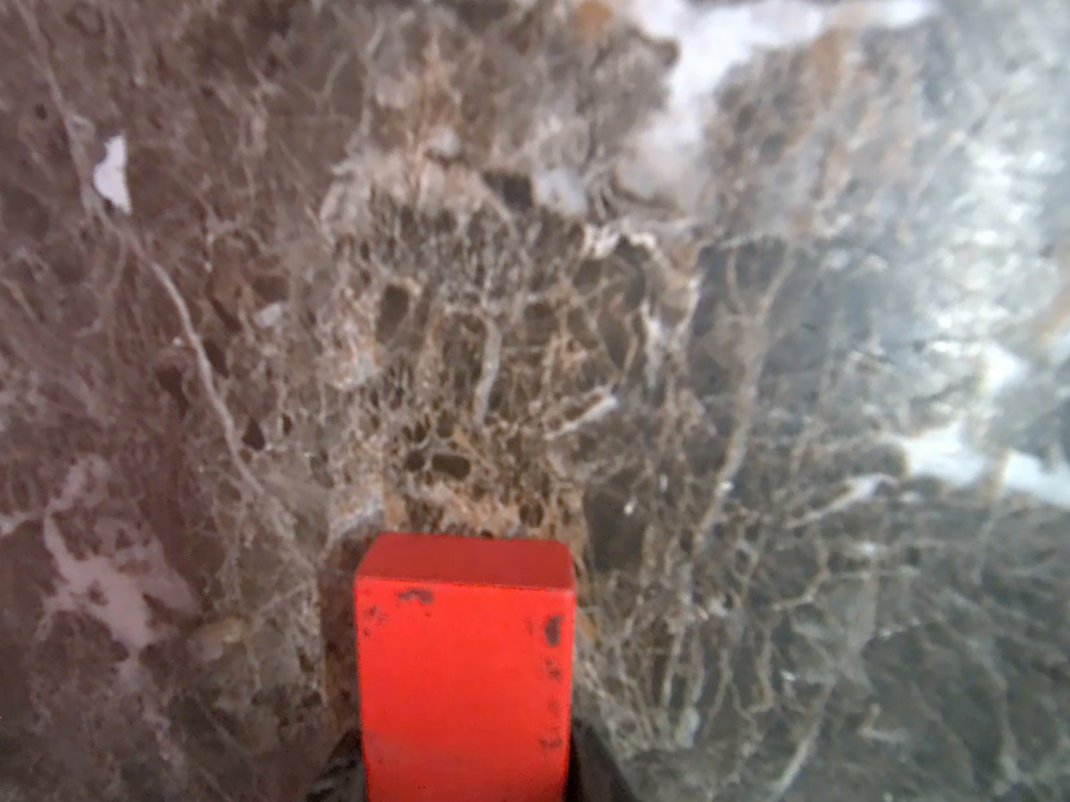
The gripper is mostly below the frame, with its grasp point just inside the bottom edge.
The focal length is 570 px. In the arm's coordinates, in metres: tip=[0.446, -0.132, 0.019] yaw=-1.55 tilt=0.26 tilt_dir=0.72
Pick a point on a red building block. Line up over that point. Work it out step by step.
Red building block: pixel (465, 691)
Where the gripper would land: (466, 758)
Gap right in the picture ~ 0.001 m
Gap up in the picture ~ 0.022 m
Picture right, in the arm's axes = (cos(yaw), sin(yaw)) = (cos(-1.55), sin(-1.55)) = (0.021, -1.000)
Picture up, in the arm's axes = (-sin(yaw), cos(yaw)) = (1.000, 0.021)
Move = gap right * picture right + gap up * picture up = 0.001 * (0.021, -1.000) + 0.022 * (1.000, 0.021) = (0.022, -0.001) m
Goal = tip + move = (0.446, -0.132) + (0.022, -0.001) = (0.468, -0.133) m
Length of the move = sqrt(0.022**2 + (-0.001)**2) = 0.022 m
Lined up before the move (within 0.02 m)? 0.022 >= 0.02, so no
